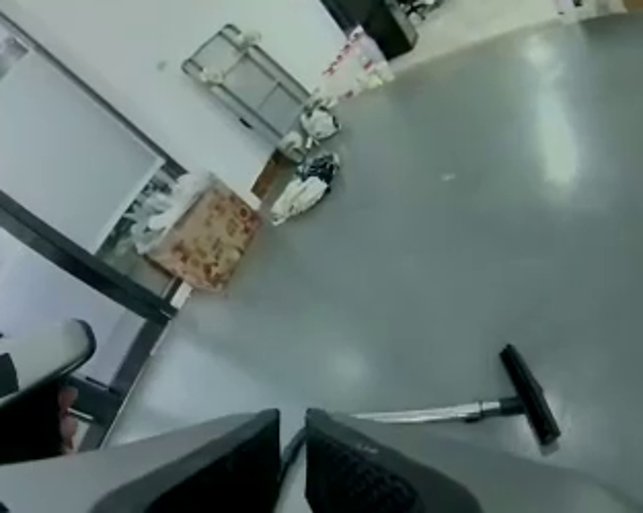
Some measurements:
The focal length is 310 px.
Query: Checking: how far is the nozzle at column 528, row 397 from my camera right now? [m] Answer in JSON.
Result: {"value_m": 0.58}
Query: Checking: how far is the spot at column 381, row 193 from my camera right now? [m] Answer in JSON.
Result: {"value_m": 1.46}
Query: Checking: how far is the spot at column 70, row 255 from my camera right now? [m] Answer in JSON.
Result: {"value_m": 1.53}
